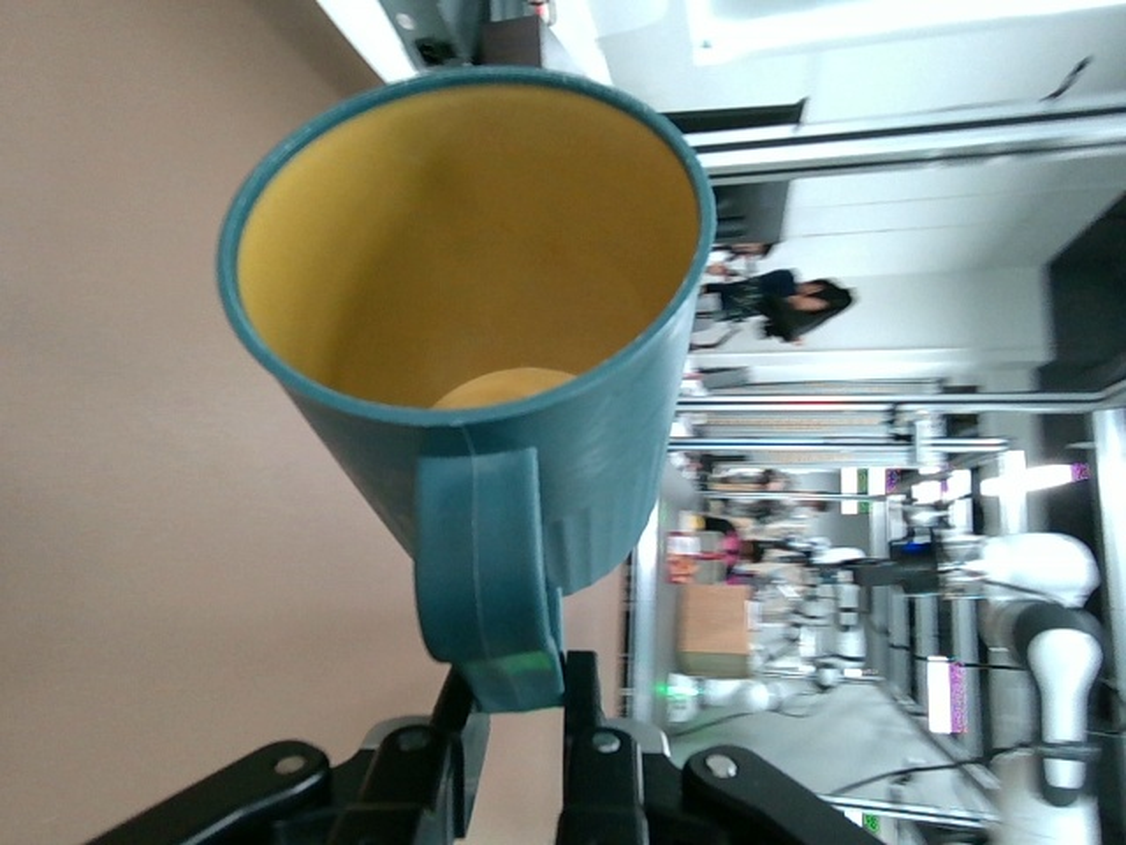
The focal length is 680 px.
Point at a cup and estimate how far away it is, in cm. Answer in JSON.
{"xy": [463, 259], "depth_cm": 15.8}
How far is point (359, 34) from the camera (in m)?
0.616
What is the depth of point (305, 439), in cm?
52.6
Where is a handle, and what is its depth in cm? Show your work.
Pixel: (486, 599)
Edges: (415, 585), (543, 578)
Apparent size = sqrt((543 - 415)^2 + (585 - 578)^2) = 128 px
Real size ≈ 1.6 cm
Distance from the camera = focal length * real size / apparent size = 680 * 1.6 / 128 = 8.5 cm
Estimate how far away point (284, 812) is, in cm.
10.3
